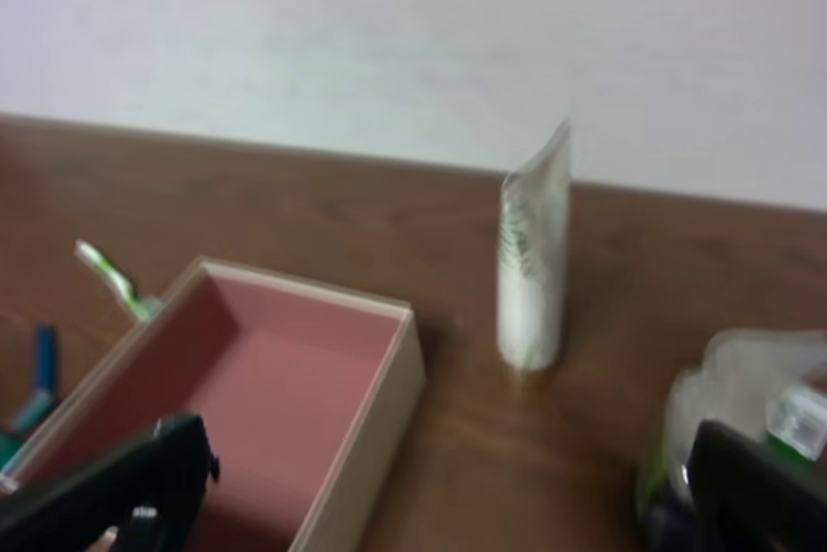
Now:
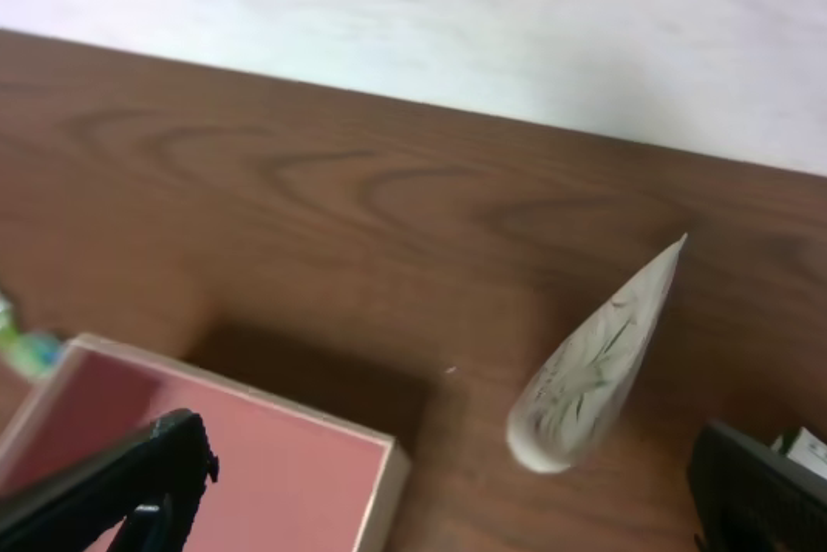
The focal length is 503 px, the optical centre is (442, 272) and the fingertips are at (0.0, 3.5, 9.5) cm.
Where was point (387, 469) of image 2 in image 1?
[401, 342]
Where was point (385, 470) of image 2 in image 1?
[400, 342]
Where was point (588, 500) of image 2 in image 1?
[564, 403]
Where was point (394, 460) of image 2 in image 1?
[411, 341]
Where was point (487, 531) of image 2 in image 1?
[484, 424]
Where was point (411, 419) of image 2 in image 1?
[429, 353]
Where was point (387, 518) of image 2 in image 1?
[406, 411]
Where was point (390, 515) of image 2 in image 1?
[409, 411]
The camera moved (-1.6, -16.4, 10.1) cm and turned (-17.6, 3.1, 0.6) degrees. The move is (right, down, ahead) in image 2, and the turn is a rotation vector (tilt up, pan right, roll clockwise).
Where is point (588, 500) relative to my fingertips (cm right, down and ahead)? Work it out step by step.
In image 1: (564, 403)
Lens distortion: small
Without the rotation = (564, 403) rotated by (17.6, -3.1, -0.6) degrees = (533, 244)
Parallax in y = 244 - 500 = -256 px
Pixels from centre = 244 - 272 = -28 px
Depth = (focal length × move down - pixels from centre × move ahead) / parallax = (503 × (-16.4) - (-28) × 10.1) / (-256) = (-8249.2 - (-282.8)) / (-256) = -7966.4 / (-256) = 31.1 cm
Right of the camera = (x - centre x) × depth / focal length = (588 - 442) × 31.1 / 503 = 9.0 cm
Down from the camera = (y - centre y) × depth / focal length = (500 - 272) × 31.1 / 503 = 14.1 cm
From the fingertips = (right, down, depth) - fingertips = (9.0, 14.1, 31.1) - (0.0, 3.5, 9.5) = (9.0, 10.6, 21.6) cm
Between the fingers? no
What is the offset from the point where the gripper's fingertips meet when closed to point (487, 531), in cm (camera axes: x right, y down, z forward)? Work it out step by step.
In image 1: (484, 424)
Lens distortion: small
Without the rotation = (484, 424) rotated by (17.6, -3.1, -0.6) degrees = (456, 265)
Parallax in y = 265 - 531 = -266 px
Pixels from centre = 265 - 272 = -7 px
Depth = (focal length × move down - pixels from centre × move ahead) / parallax = (503 × (-16.4) - (-7) × 10.1) / (-266) = (-8249.2 - (-70.7)) / (-266) = -8178.5 / (-266) = 30.7 cm
Right of the camera = (x - centre x) × depth / focal length = (487 - 442) × 30.7 / 503 = 2.7 cm
Down from the camera = (y - centre y) × depth / focal length = (531 - 272) × 30.7 / 503 = 15.8 cm
From the fingertips = (right, down, depth) - fingertips = (2.7, 15.8, 30.7) - (0.0, 3.5, 9.5) = (2.7, 12.3, 21.2) cm
Between the fingers? no
